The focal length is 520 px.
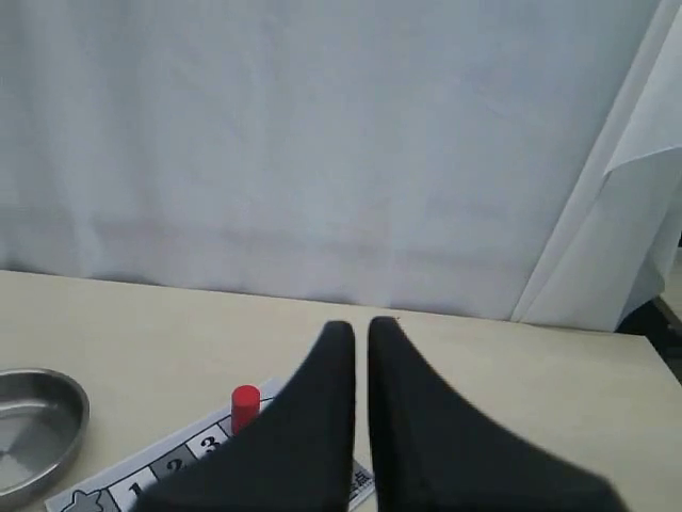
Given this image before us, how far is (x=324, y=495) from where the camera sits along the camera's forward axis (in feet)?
0.17

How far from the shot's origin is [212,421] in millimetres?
670

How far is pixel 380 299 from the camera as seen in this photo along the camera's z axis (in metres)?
0.92

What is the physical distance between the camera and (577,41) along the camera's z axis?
68.7cm

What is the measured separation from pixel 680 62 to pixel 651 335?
572 mm

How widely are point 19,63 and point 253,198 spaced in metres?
0.36

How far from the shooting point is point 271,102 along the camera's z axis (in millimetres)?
743

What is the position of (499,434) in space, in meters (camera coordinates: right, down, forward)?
(0.021, 0.026, 0.070)

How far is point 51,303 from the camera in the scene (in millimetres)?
829

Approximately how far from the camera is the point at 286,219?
2.757 feet

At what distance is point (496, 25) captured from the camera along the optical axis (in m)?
0.68

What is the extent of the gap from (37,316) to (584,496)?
89.6 centimetres

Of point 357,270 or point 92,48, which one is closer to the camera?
point 92,48

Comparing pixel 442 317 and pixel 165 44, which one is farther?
pixel 442 317

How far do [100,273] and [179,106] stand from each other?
13.59 inches

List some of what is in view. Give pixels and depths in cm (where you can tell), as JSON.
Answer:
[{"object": "board", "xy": [159, 472]}, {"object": "bowl", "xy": [66, 393], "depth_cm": 65.0}]

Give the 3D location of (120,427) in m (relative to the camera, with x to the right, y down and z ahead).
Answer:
(-0.267, 0.234, 0.646)

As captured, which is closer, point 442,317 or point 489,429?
point 489,429
